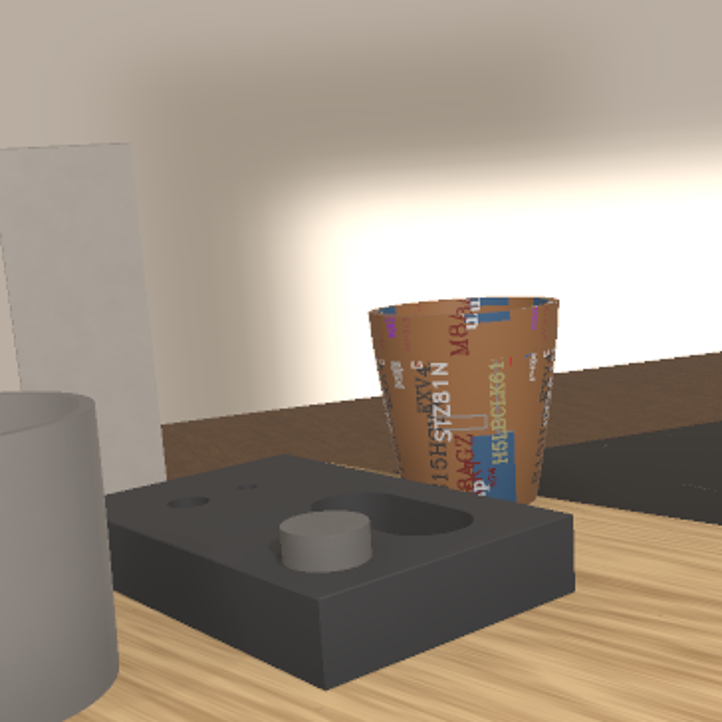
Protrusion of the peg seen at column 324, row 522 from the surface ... 1.2 cm
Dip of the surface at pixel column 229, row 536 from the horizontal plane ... 0°
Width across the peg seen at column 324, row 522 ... 2.9 cm
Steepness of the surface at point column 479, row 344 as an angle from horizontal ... 85°
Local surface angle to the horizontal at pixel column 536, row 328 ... 85°
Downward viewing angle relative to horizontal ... 7°
